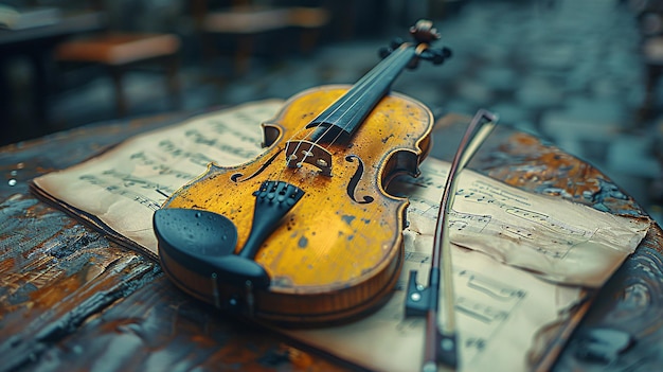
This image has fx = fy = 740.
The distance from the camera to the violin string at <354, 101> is 802 mm.
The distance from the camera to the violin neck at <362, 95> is 816 mm.
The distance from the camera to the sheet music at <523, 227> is 695 mm.
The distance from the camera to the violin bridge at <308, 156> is 674 mm.
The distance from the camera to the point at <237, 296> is 558 mm.
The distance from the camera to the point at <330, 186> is 658 mm.
